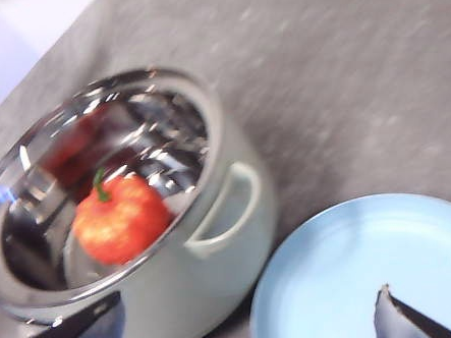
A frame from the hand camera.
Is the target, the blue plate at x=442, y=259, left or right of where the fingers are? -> Easy: right.
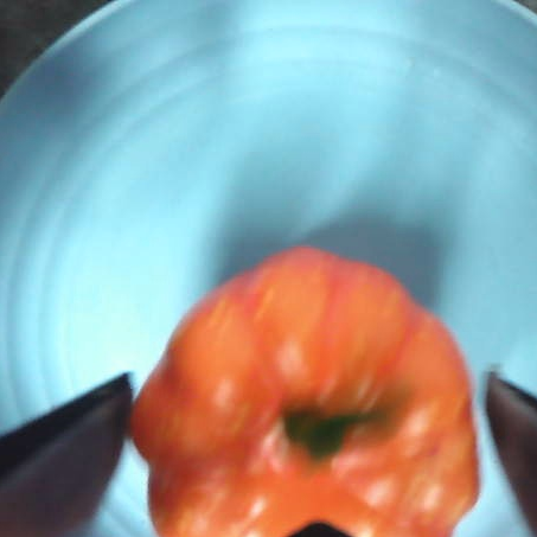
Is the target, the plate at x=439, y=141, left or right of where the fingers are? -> Easy: right.
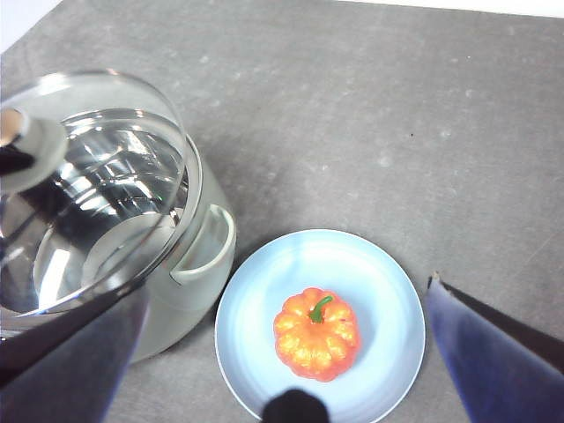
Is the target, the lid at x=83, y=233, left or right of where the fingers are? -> Easy: left.
